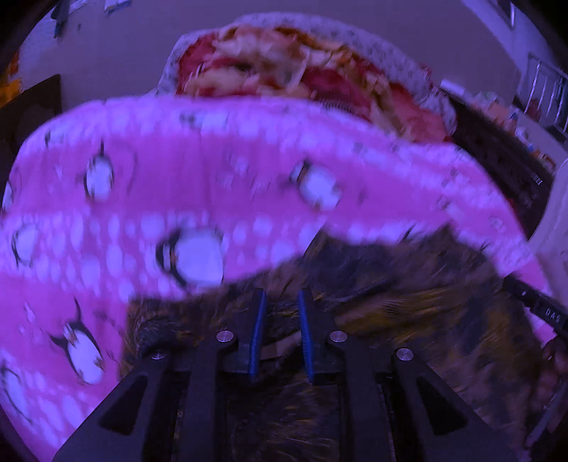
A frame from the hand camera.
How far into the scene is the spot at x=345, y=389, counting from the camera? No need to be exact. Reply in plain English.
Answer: Estimated at 5 cm.
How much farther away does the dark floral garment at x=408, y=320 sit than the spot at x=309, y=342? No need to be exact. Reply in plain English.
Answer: The dark floral garment at x=408, y=320 is 4 cm farther back.
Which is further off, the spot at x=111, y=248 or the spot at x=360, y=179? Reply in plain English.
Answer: The more distant is the spot at x=360, y=179.
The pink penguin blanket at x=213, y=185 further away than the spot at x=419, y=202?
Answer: No
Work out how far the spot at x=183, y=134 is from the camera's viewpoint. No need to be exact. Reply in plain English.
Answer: It's about 16 cm away.
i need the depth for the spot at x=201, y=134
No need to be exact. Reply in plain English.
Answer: 16 cm.
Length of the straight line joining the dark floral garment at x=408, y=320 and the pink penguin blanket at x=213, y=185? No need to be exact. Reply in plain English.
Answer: It comes to 17 cm.
